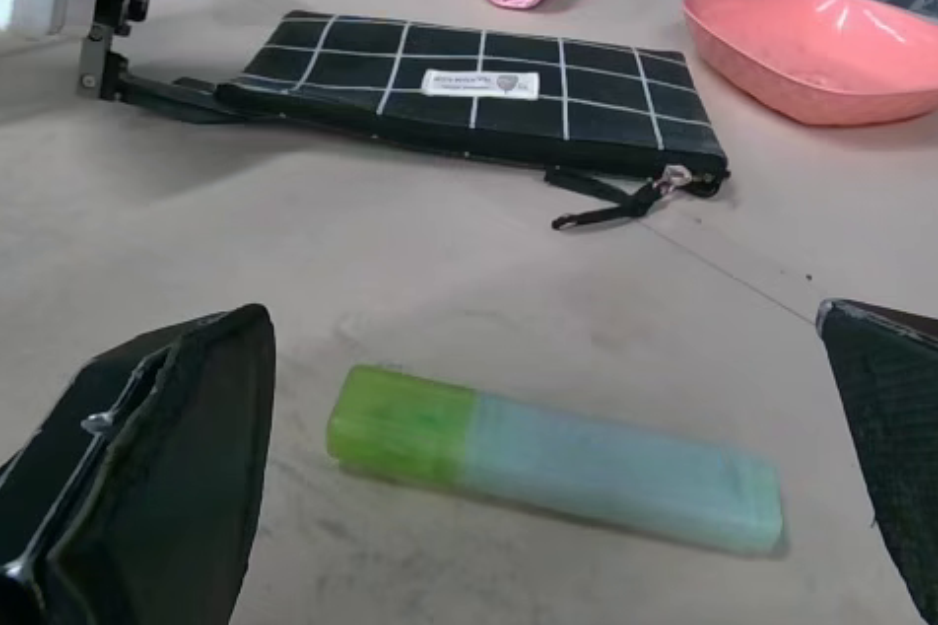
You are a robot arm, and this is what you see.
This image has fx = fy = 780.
The width across the green highlighter works out to 25 millimeters.
The span of the green highlighter along its longest direction is 110 millimeters.
Measured from the camera, the green highlighter is 191 millimeters away.
